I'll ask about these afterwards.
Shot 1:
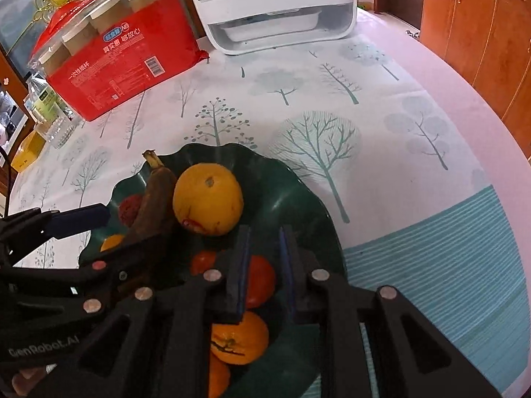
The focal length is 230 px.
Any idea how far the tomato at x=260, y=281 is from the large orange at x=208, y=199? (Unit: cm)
~6.2 cm

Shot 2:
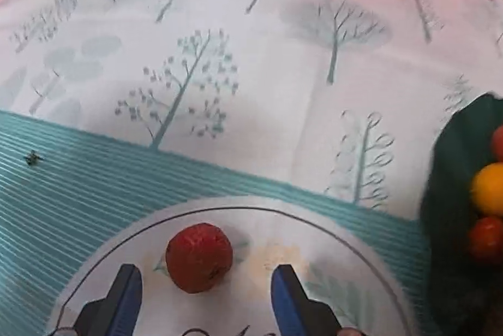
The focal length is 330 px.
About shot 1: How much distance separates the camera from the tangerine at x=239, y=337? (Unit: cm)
10.2 cm, roughly.

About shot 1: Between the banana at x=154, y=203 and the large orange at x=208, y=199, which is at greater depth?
The farther one is the banana.

